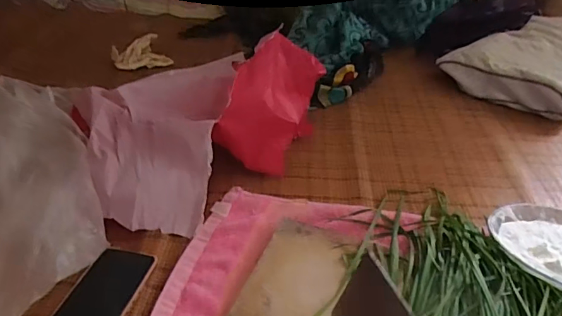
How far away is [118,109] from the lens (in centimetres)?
65.4

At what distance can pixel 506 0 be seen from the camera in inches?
52.36

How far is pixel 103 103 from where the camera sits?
2.147ft

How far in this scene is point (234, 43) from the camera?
110.1cm

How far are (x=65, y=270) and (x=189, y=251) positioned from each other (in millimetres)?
149

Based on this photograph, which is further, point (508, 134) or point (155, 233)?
point (508, 134)

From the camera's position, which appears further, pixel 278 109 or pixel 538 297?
pixel 278 109

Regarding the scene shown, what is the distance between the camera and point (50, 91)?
25.73 inches

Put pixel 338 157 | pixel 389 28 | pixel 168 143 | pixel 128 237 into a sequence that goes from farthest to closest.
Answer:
pixel 389 28, pixel 338 157, pixel 168 143, pixel 128 237

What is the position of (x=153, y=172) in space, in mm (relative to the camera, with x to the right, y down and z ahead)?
(-172, 19, 628)

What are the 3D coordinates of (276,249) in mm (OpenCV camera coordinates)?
(-6, 110, 560)

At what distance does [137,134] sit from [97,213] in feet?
0.462

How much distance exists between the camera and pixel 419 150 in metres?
0.762

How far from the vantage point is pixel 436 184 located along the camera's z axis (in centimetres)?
69.3

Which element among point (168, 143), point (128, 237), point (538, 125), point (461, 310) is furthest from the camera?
point (538, 125)

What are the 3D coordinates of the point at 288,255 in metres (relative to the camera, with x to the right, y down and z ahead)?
(0.009, 0.114, 0.550)

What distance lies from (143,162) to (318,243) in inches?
10.28

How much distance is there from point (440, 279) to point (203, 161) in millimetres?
340

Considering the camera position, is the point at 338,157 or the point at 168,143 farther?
the point at 338,157

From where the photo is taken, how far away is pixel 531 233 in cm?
57.4

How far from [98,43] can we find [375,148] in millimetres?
711

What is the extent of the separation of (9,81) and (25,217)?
193mm

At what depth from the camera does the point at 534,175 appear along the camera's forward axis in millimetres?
725
